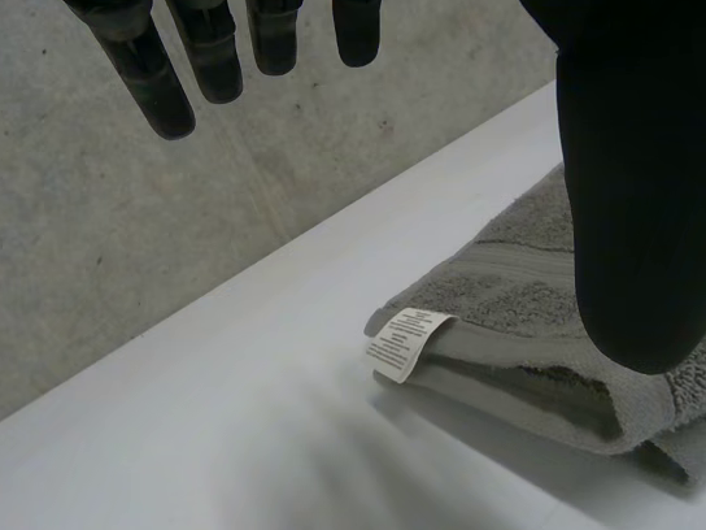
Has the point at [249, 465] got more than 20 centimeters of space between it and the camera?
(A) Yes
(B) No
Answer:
A
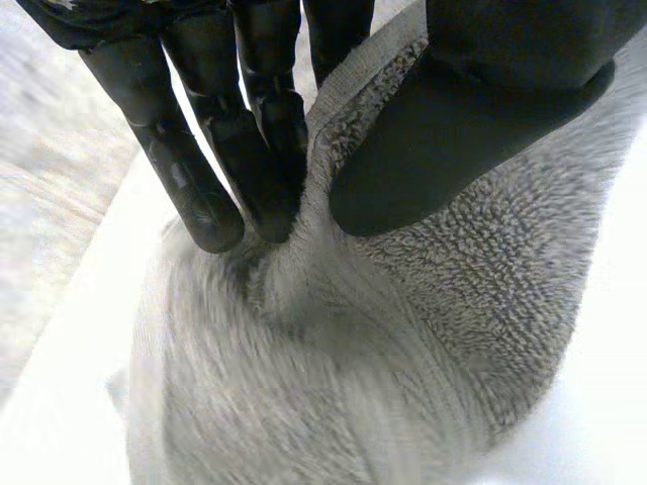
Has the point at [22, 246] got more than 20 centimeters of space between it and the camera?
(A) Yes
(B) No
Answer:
A
